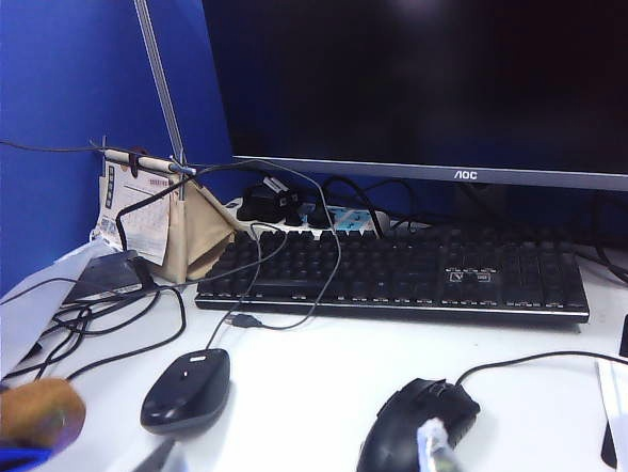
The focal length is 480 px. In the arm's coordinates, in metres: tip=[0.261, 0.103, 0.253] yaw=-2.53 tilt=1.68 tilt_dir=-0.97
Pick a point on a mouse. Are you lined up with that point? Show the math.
Mouse: at (186, 399)
Where the gripper would land, going straight down: below the image
Error right in the image ≈ -0.144 m
Error up in the image ≈ 0.233 m
Image right, in the arm's axes = (cos(yaw), sin(yaw)) = (cos(-2.53), sin(-2.53)) = (-0.819, -0.574)
Image up, in the arm's axes = (-sin(yaw), cos(yaw)) = (0.574, -0.819)
Move = error right * image right + error up * image up = -0.144 * (-0.819, -0.574) + 0.233 * (0.574, -0.819) = (0.252, -0.108) m
Goal = tip + move = (0.261, 0.103) + (0.252, -0.108) = (0.513, -0.005) m
Length of the move = sqrt(0.252^2 + (-0.108)^2) = 0.274 m
Lined up (within 0.02 m)? 0.274 >= 0.02, so no
